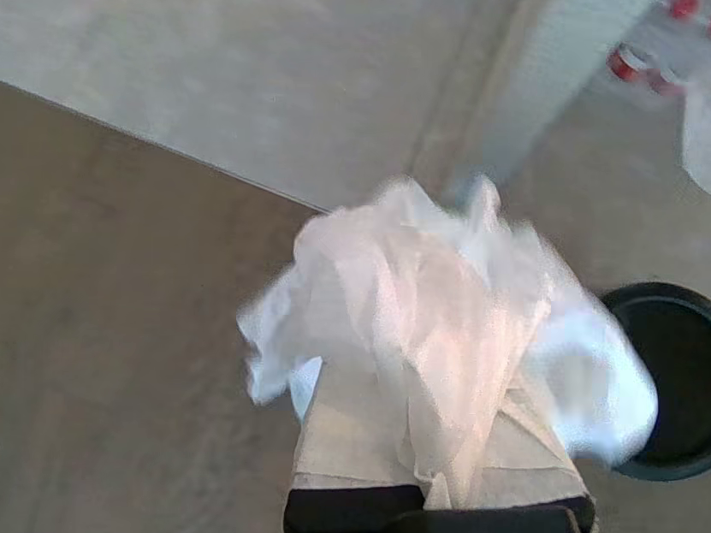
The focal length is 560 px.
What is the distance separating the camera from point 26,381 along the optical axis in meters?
0.911

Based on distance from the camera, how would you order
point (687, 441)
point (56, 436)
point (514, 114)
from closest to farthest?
point (514, 114)
point (687, 441)
point (56, 436)

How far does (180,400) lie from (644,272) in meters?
0.793

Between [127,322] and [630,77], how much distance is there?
3.002 feet

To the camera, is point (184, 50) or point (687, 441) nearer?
point (687, 441)

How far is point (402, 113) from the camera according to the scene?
972 mm

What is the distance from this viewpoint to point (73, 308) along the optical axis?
36.46 inches

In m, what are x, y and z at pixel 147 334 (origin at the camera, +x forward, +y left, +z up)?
(0.919, 0.349, -0.114)

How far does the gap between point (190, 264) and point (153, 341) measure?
0.465 feet

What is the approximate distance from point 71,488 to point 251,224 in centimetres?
52.3

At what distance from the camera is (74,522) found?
0.881 metres

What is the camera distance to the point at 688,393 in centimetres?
62.9

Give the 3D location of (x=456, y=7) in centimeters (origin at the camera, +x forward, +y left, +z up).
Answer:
(100.4, -18.0, 46.6)

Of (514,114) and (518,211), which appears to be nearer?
(514,114)

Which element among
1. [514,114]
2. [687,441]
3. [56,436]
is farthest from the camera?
[56,436]

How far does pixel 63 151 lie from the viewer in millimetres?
965

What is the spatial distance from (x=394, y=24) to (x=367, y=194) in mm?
320

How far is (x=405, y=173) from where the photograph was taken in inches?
37.56

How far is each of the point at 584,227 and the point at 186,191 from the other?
67.9 centimetres

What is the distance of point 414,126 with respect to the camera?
96.8cm

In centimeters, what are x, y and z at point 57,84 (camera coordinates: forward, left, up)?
(98.4, 53.5, 32.7)

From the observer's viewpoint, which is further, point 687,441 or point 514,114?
point 687,441

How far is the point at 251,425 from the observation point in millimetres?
898
